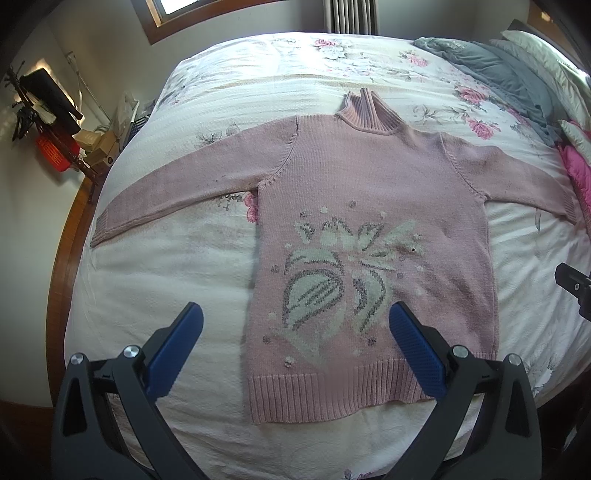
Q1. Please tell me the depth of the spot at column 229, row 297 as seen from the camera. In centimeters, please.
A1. 31.2 cm

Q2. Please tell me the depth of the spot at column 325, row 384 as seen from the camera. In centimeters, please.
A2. 25.7 cm

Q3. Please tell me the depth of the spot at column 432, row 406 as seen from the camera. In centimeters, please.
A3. 23.6 cm

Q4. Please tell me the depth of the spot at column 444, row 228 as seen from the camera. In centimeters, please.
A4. 34.5 cm

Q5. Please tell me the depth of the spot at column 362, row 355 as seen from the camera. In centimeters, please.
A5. 27.9 cm

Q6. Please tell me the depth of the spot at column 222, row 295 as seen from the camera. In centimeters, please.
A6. 31.3 cm

